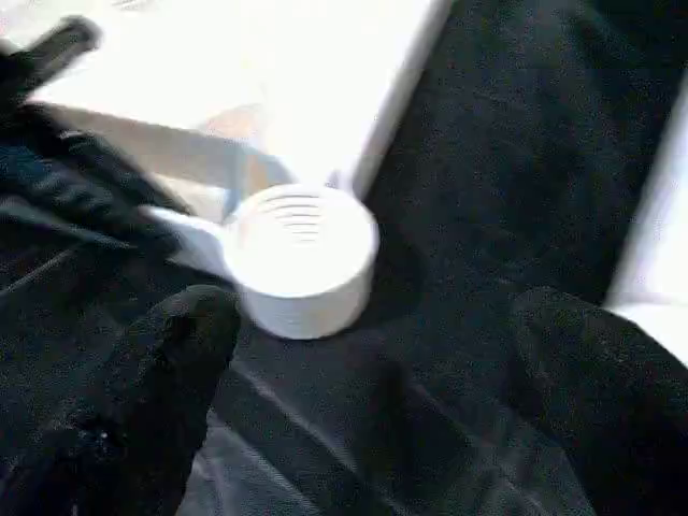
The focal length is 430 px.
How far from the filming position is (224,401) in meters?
0.18

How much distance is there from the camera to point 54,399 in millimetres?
176

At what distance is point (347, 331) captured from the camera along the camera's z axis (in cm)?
19.4

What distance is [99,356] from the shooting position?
187 millimetres

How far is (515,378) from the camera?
0.590 ft

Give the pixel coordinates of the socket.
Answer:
(302, 252)
